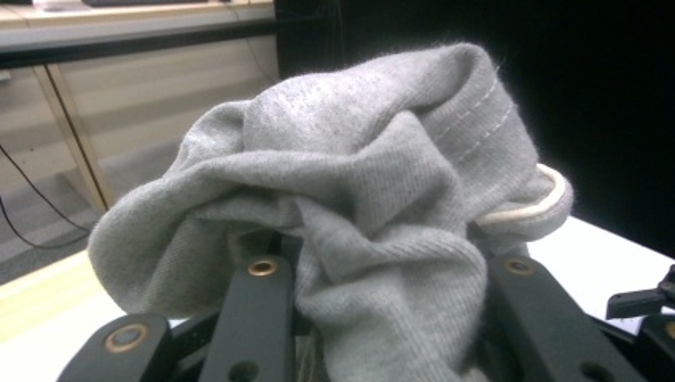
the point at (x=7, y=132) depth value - 41.5 in
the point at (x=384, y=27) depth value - 50.4 in
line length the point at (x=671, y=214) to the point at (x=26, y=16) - 71.0 in
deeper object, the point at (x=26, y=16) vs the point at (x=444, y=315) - the point at (x=26, y=16)
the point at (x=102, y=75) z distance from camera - 47.2 in
